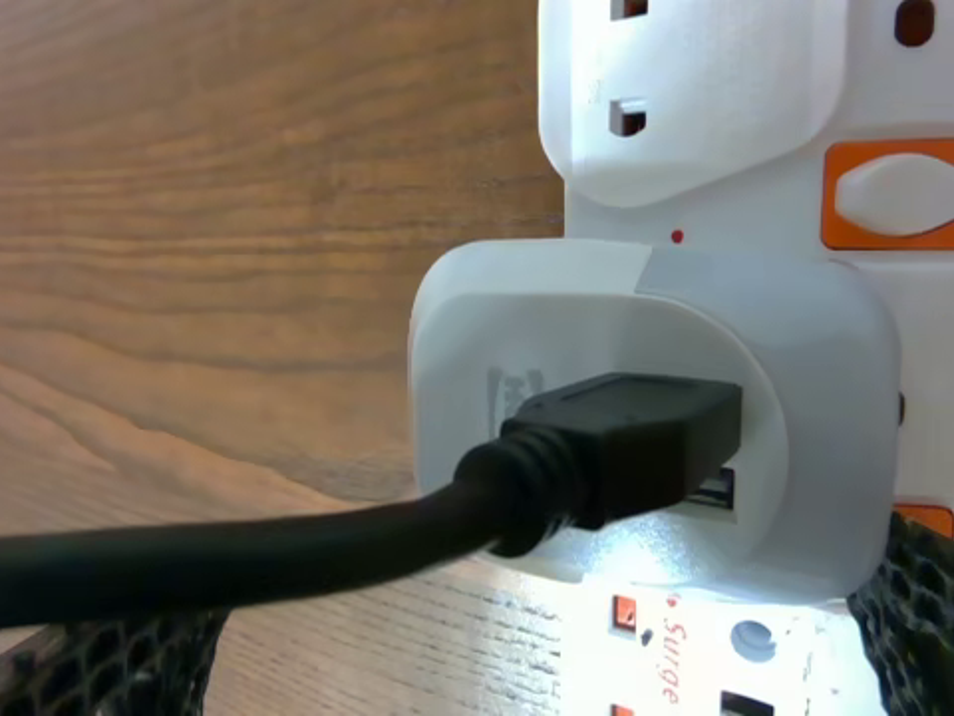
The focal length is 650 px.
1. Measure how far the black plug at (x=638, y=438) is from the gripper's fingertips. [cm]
5.3 cm
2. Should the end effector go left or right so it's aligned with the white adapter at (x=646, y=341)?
Right
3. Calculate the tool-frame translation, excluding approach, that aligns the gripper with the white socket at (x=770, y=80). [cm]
Right by 3.9 cm, then up by 6.9 cm
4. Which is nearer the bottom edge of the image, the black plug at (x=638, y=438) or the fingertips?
The fingertips
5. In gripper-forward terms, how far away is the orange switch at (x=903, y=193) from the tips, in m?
0.021 m
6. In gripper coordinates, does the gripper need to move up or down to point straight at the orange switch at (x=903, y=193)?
Up
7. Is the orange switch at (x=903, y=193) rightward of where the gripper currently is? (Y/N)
Y
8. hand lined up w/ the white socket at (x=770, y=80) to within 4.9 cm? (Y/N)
N
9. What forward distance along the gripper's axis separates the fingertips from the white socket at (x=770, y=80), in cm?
3.0 cm
